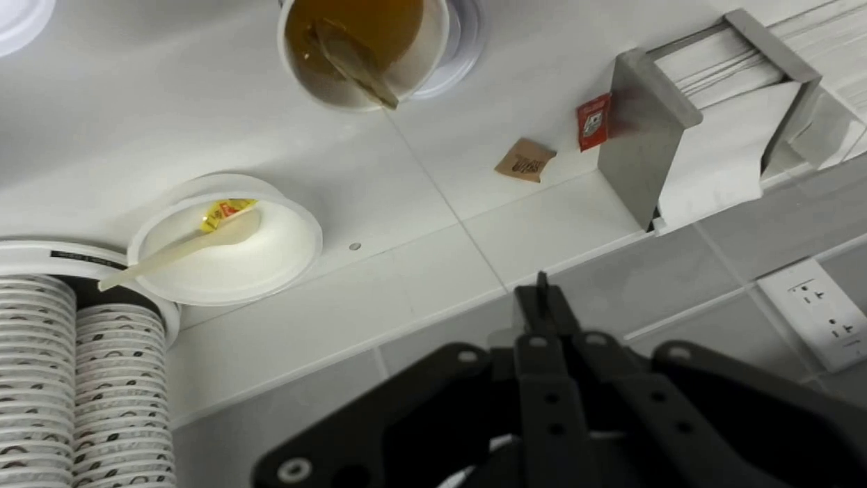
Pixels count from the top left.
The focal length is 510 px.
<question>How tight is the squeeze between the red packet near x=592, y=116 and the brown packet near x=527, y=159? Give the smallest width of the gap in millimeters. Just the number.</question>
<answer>29</answer>
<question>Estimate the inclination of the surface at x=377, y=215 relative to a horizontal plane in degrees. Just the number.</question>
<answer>0</answer>
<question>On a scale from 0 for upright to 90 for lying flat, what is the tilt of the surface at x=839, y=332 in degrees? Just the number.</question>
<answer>4</answer>
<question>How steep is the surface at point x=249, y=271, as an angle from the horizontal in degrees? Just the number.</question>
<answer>50</answer>
